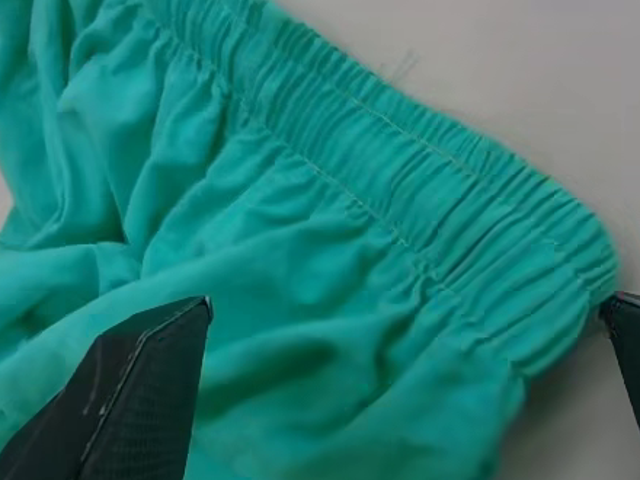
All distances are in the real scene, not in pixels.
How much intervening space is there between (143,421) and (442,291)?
54mm

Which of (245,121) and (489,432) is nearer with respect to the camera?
(489,432)

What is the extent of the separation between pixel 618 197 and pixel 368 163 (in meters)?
0.046

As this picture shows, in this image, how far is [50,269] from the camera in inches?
6.78

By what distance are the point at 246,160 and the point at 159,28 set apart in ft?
0.168

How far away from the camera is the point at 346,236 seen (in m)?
0.112

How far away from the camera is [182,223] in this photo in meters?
0.140

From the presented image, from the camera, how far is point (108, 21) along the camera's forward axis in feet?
0.544

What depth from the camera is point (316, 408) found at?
10.9 cm

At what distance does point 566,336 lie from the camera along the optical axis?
88mm

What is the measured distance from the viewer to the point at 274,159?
0.419ft

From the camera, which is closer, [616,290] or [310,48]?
[616,290]

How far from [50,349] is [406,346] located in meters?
0.102

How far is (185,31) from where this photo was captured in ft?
0.478

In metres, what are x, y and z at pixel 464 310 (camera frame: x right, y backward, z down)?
(0.025, -0.097, 0.012)

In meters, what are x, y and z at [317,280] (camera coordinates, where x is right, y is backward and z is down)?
(0.000, -0.113, 0.008)

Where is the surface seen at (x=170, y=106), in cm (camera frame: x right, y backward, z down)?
(-3.7, -14.7, -3.3)

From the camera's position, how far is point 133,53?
0.159 metres

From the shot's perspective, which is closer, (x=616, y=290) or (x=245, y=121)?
(x=616, y=290)

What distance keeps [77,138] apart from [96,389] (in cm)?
12.8

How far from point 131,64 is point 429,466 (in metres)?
0.128
